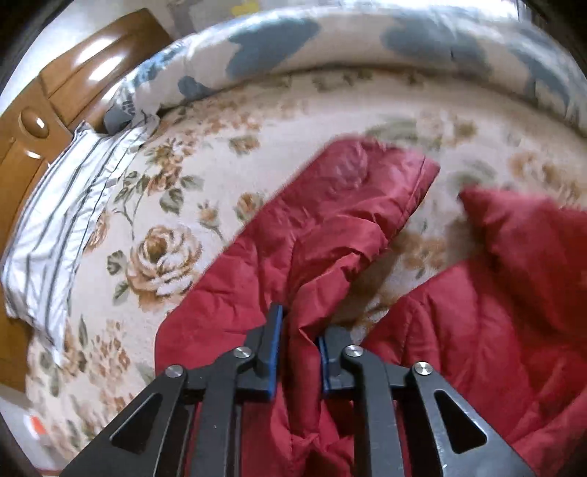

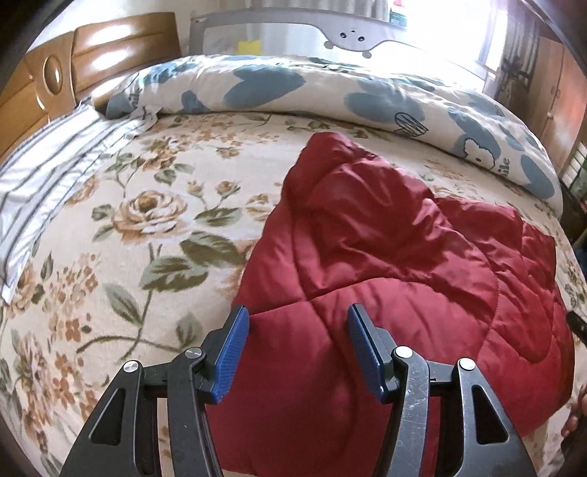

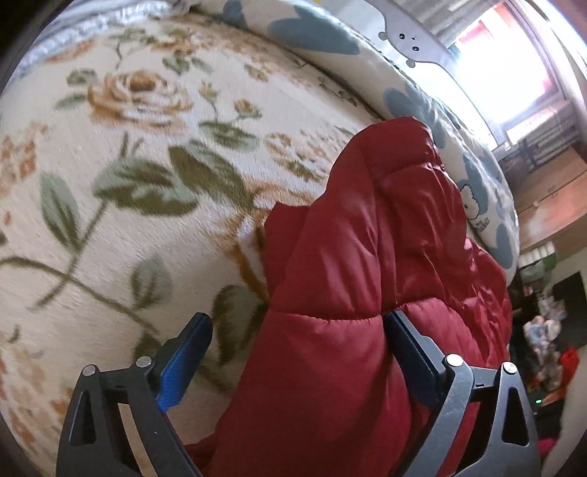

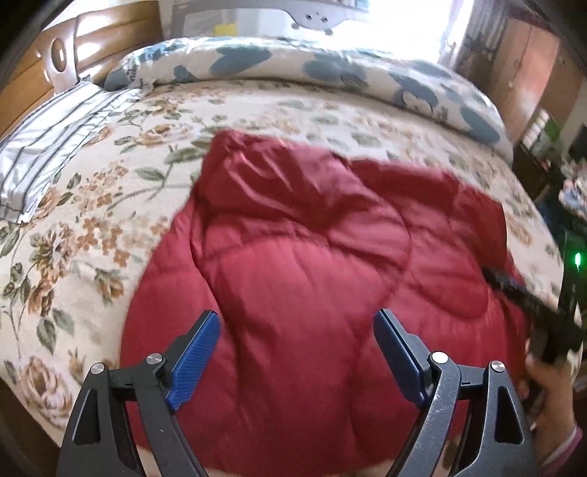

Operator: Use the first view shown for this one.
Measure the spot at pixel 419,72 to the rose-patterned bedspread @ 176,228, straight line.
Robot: 490 mm
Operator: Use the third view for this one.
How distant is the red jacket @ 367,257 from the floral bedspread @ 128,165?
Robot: I'd say 158 mm.
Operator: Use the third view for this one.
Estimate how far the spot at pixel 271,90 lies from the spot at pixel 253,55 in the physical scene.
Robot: Close to 130 mm.
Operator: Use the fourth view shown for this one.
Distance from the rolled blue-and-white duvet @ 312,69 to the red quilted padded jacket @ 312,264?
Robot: Roughly 794 mm in a straight line.
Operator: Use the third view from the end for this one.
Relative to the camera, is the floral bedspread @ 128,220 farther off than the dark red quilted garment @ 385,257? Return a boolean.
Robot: True
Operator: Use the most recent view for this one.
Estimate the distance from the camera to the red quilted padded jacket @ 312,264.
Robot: 144 mm, roughly.
